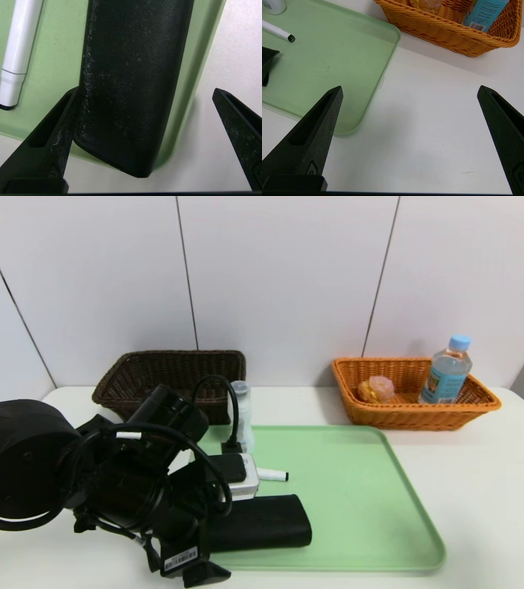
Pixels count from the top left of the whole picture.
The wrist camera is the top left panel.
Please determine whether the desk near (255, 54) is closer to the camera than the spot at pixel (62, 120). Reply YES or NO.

NO.

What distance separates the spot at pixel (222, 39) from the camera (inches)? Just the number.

5.4

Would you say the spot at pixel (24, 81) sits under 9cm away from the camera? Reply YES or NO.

NO.

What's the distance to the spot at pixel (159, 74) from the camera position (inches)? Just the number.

4.4

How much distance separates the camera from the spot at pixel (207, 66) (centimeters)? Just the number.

14.3

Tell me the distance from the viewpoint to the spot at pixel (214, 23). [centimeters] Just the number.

13.5

